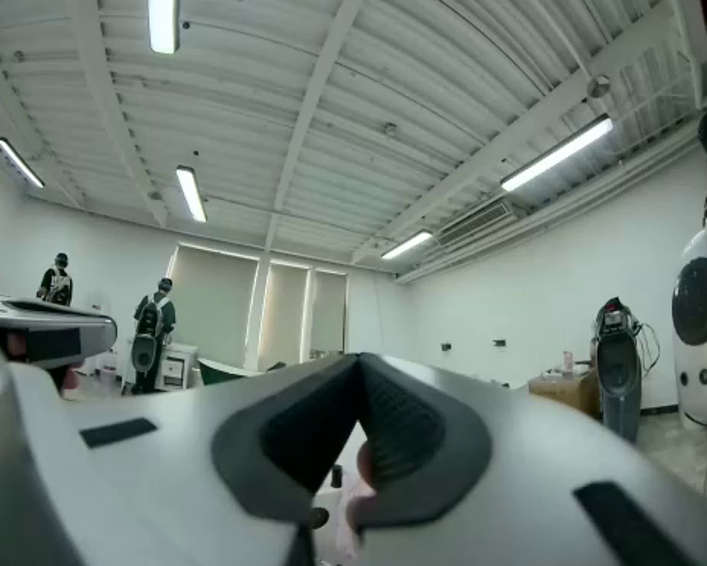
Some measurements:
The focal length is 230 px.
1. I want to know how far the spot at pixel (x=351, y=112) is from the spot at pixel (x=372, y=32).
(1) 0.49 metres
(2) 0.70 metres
(2) 0.70 metres
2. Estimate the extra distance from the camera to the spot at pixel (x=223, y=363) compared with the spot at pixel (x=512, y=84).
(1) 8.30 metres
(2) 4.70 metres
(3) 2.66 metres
(3) 2.66 metres
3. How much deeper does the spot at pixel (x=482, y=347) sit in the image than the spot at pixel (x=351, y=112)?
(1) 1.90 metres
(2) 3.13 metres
(1) 1.90 metres
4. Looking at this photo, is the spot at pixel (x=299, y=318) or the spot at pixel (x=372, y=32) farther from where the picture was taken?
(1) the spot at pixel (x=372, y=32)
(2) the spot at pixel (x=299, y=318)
(2) the spot at pixel (x=299, y=318)
